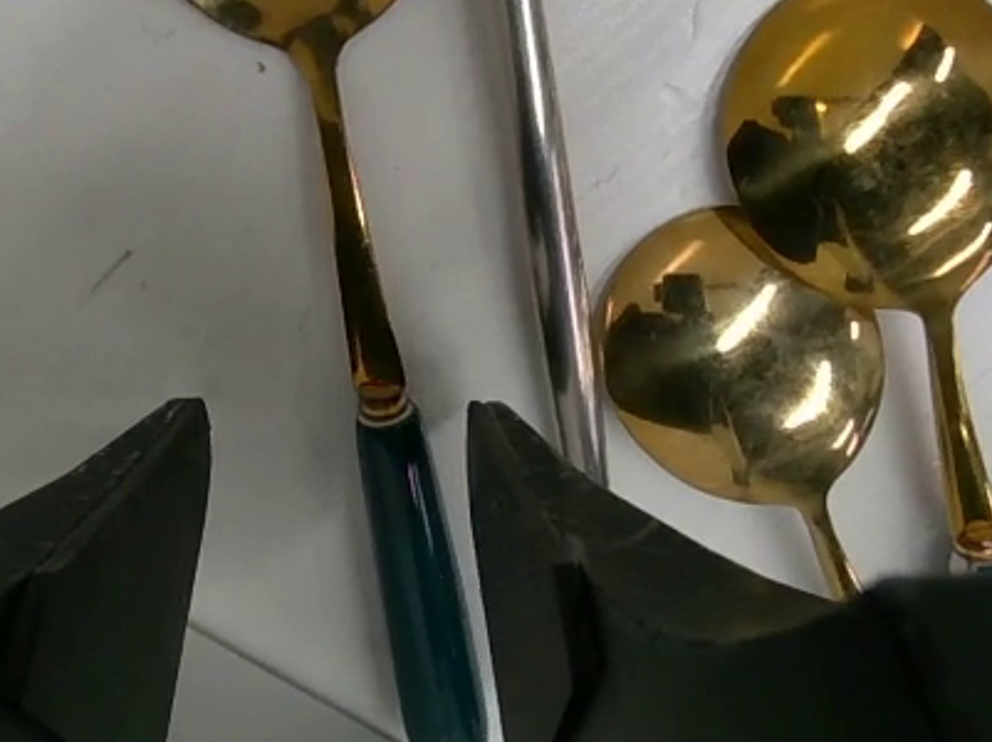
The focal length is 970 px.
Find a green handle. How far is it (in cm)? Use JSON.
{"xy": [436, 671], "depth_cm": 17.0}
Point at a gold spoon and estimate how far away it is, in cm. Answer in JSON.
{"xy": [743, 377], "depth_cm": 14.8}
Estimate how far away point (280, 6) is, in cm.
12.3
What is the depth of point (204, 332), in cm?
14.8
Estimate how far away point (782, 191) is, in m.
0.135
